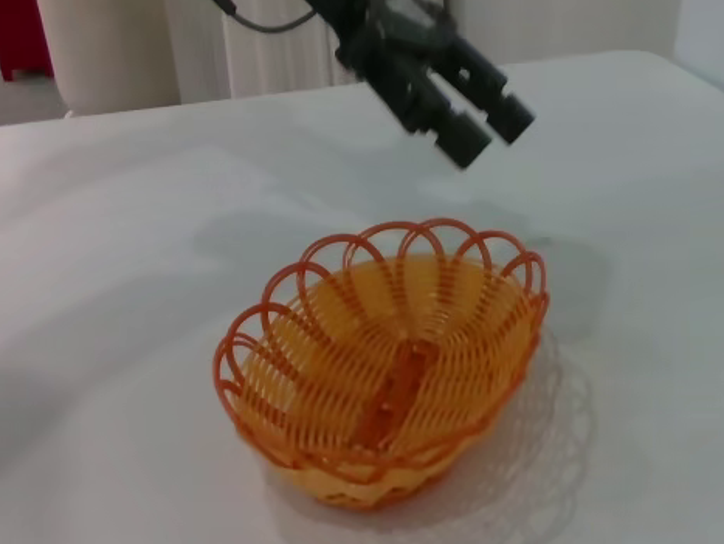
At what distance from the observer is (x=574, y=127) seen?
684mm

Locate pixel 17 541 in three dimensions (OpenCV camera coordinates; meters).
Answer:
(-0.126, 0.099, 0.350)

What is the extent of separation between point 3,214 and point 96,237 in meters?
0.075

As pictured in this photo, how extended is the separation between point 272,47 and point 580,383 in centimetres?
167.9

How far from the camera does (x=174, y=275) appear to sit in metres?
0.521

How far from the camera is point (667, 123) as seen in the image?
68.3 centimetres

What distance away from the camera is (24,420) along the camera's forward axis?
414 mm

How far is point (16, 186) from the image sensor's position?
0.636 metres

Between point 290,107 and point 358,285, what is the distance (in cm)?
33.9

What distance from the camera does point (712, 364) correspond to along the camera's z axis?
42.2 cm

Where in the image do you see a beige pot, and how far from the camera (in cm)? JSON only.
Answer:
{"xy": [96, 25], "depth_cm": 213.9}

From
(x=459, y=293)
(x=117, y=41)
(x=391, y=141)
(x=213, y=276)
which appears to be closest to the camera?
(x=459, y=293)

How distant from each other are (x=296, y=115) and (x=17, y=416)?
1.240 feet

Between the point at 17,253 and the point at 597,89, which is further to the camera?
the point at 597,89

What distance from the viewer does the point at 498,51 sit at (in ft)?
6.035

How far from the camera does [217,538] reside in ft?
1.131

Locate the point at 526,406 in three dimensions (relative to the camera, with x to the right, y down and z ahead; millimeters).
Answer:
(71, 58, 402)

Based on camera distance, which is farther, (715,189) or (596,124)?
(596,124)
